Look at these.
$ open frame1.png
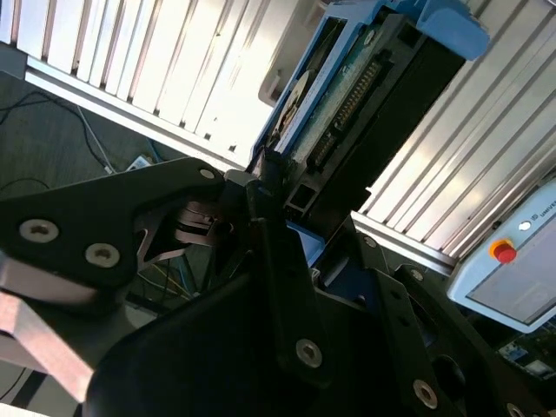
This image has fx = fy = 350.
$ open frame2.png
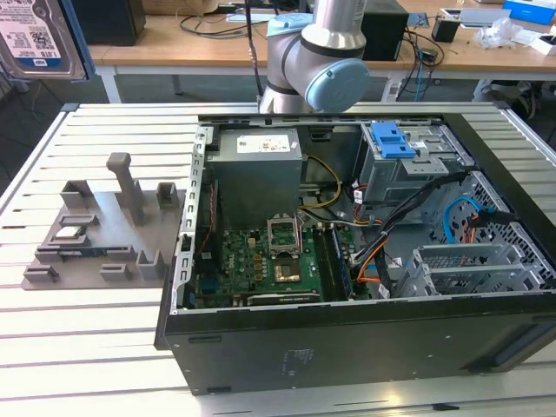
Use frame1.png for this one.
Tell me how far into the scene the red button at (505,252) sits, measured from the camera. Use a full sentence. The red button at (505,252) appears at a camera distance of 20.7 in.
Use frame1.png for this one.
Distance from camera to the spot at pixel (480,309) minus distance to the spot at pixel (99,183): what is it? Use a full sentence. The spot at pixel (480,309) sits deeper in the scene than the spot at pixel (99,183), by 20.8 in.
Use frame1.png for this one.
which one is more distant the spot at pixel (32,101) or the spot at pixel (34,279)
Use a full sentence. Of the spot at pixel (32,101) and the spot at pixel (34,279), the more distant from the viewpoint is the spot at pixel (32,101).
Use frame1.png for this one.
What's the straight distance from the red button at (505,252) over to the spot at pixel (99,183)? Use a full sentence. The straight-line distance between the red button at (505,252) and the spot at pixel (99,183) is 23.5 in.
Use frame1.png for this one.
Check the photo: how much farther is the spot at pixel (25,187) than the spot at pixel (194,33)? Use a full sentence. The distance from the camera to the spot at pixel (25,187) minus the distance to the spot at pixel (194,33) comes out to 42.7 in.
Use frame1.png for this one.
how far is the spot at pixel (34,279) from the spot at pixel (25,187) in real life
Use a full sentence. From the spot at pixel (25,187) to the spot at pixel (34,279) it is 71.8 in.
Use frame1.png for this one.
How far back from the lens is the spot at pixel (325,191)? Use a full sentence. Judging by eye, the spot at pixel (325,191) is 4.8 in from the camera.
